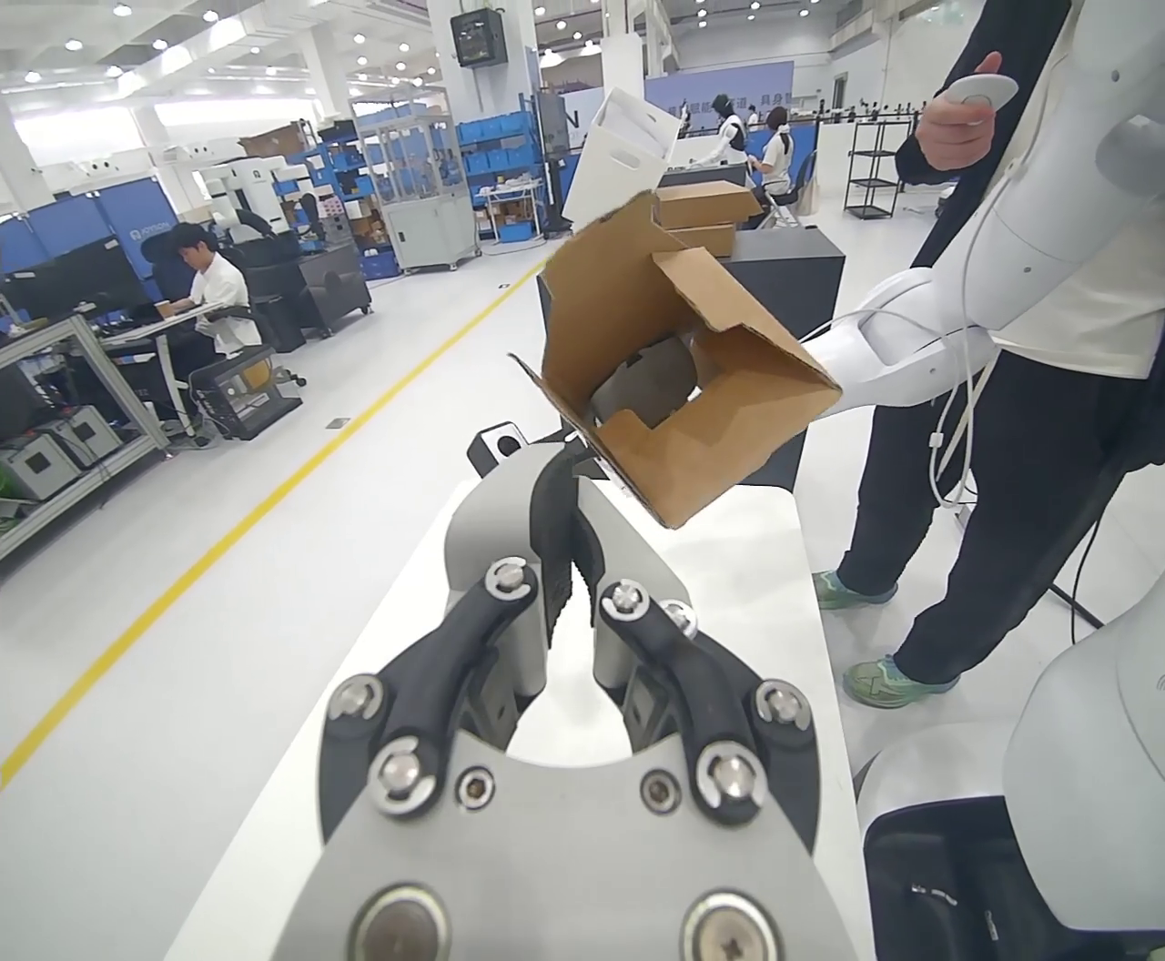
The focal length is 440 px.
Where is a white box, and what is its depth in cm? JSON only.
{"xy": [629, 145], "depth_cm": 98.4}
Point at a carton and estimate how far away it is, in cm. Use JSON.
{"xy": [624, 285], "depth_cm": 15.0}
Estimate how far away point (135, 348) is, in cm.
236.3
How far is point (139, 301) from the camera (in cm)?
223.8
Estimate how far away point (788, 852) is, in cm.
5.1
